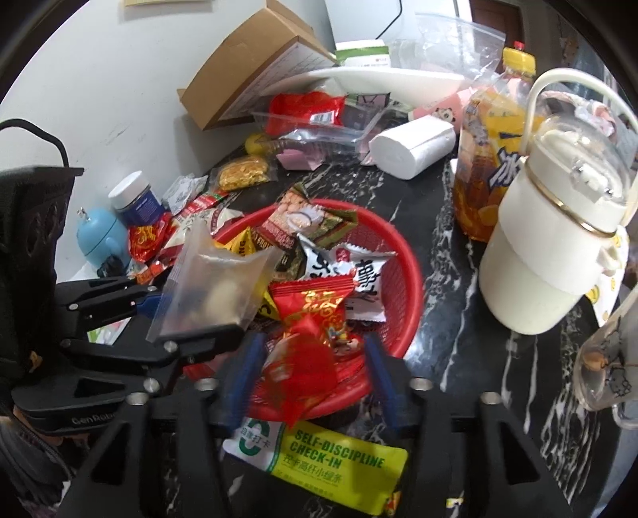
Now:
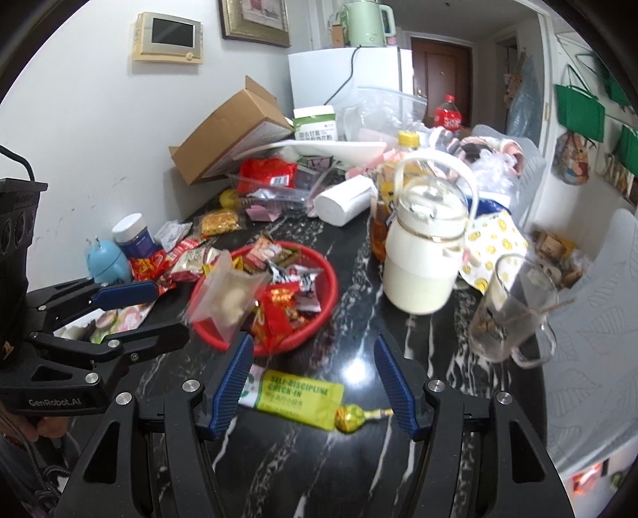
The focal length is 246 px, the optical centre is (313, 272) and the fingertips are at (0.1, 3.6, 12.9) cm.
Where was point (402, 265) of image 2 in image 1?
[531, 263]
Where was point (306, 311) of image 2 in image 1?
[362, 321]
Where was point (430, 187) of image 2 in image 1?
[579, 135]
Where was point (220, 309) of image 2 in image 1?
[201, 316]
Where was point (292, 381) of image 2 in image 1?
[329, 443]
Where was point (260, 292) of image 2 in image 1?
[280, 294]
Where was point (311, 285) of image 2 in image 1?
[374, 281]
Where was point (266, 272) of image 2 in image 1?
[293, 254]
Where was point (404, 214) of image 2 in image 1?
[554, 175]
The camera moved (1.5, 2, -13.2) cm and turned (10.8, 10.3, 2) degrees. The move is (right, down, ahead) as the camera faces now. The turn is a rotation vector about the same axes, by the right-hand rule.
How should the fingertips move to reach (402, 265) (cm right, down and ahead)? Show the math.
In image 1: (531, 263)
Lens distortion: too large to triangulate
Estimated depth ~ 25.7 cm
Right of the camera ~ 9.7 cm
Down from the camera ~ -0.8 cm
From the fingertips = (right, down, depth) - fingertips = (9.7, -0.8, 25.7) - (0.1, 3.6, 12.9) = (9.6, -4.4, 12.8) cm
Is that point where the fingertips would close? no
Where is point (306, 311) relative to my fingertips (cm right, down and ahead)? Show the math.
In image 1: (362, 321)
Lens distortion: small
With the camera's turn undone = (362, 321) rotated by (-10.8, -10.3, -2) degrees = (321, 369)
Shift in y = 369 - 311 = 58 px
Pixels from centre = 369 - 272 = 97 px
Depth = (focal length * move down - pixels from centre * move ahead) / shift = (246 * 2 - 97 * (-13.2)) / 58 = (492 - (-1280.4)) / 58 = 1772.4 / 58 = 30.6 cm
Right of the camera = (x - centre x) * depth / focal length = (306 - 313) * 30.6 / 246 = -0.9 cm
Down from the camera = (y - centre y) * depth / focal length = (311 - 272) * 30.6 / 246 = 4.9 cm
From the fingertips = (right, down, depth) - fingertips = (-0.9, 4.9, 30.6) - (0.1, 3.6, 12.9) = (-1.0, 1.3, 17.7) cm
Is that point where the fingertips would close? no
